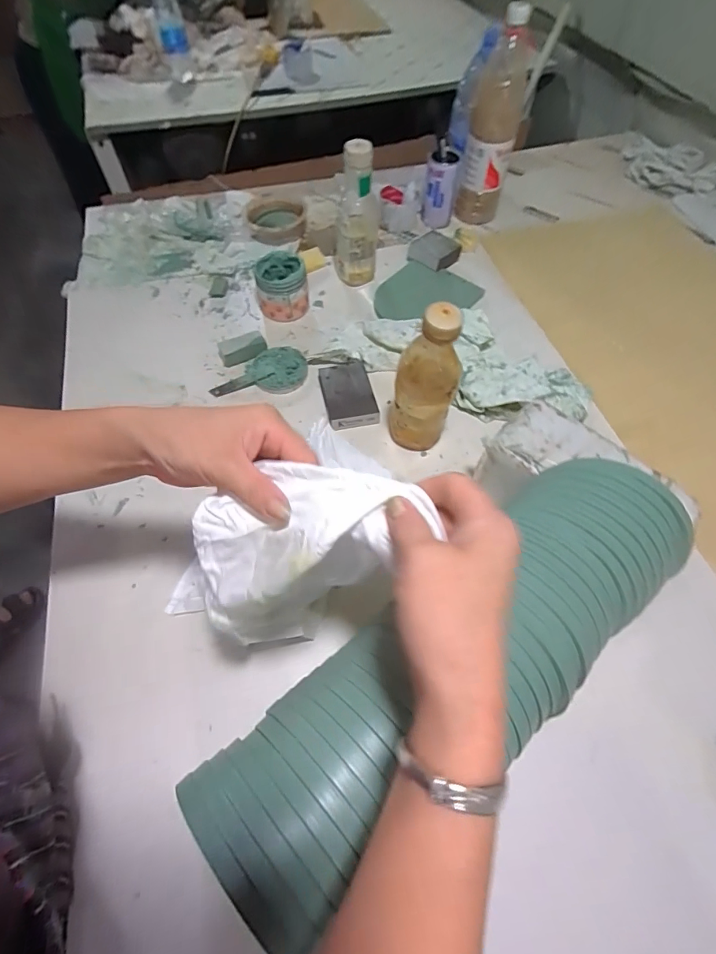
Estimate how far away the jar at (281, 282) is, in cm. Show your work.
Endpoints: (281, 250), (281, 322)
Actual span ≈ 11.9 cm
Apparent span = 322 − 250 = 72 px
Focal length ≈ 430 px
Distance from the camera = focal length × actual span / apparent span = 430 × 11.9 / 72 = 71.1 cm
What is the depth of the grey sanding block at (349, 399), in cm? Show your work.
Endpoints: (341, 363), (357, 427)
Actual span ≈ 9.4 cm
Apparent span = √((357 − 341)² + (427 − 363)²) = 66 px
Distance from the camera = focal length × actual span / apparent span = 430 × 9.4 / 66 = 61.2 cm
